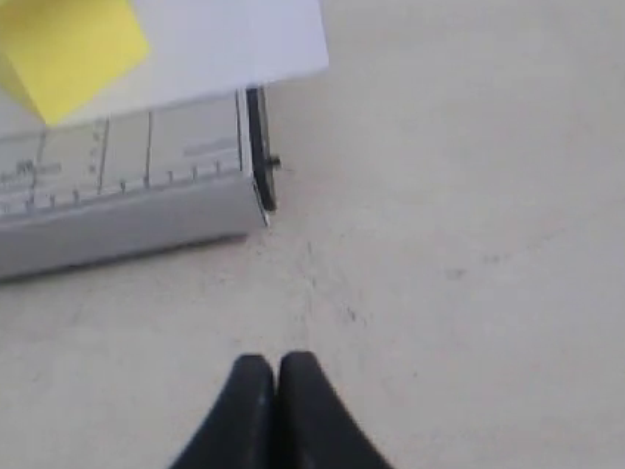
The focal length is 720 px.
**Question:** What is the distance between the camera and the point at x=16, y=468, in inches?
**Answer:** Maybe 10 inches.

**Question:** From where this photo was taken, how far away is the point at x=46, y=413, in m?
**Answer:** The point at x=46, y=413 sits about 0.27 metres away.

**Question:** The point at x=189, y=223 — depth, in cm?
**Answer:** That's 30 centimetres.

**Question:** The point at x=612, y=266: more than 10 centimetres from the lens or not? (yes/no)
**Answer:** Yes

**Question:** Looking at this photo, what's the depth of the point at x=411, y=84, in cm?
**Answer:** Depth: 35 centimetres.

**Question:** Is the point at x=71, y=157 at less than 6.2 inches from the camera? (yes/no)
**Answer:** No

